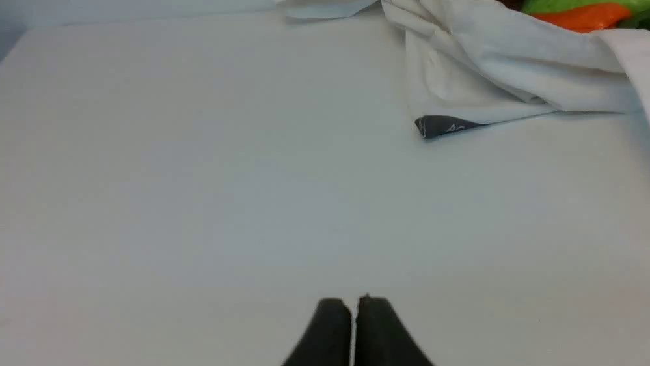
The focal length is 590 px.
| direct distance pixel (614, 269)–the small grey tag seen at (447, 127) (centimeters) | 13 |
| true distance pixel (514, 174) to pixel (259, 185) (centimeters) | 15 |
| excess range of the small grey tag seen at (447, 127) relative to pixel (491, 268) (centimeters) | 8 |
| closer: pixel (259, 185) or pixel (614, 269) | pixel (614, 269) |
